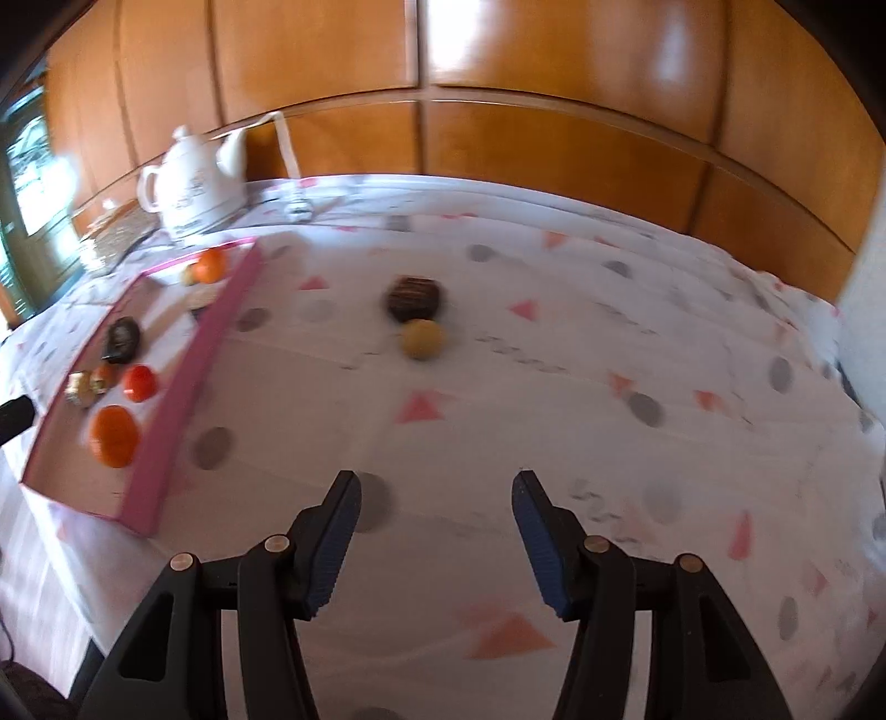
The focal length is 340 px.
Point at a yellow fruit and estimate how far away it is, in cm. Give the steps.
Pixel: (422, 338)
Edge pixels: (401, 340), (444, 340)
Size in the image = 444 − 401 = 43 px
Actual size ≈ 2.8 cm
Distance from the camera = focal length × actual size ÷ size in the image = 340 × 2.8 ÷ 43 = 22.1 cm
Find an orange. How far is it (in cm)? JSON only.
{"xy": [210, 266], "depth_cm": 27.4}
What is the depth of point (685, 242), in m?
0.336
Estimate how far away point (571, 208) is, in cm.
37.0
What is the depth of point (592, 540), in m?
0.075
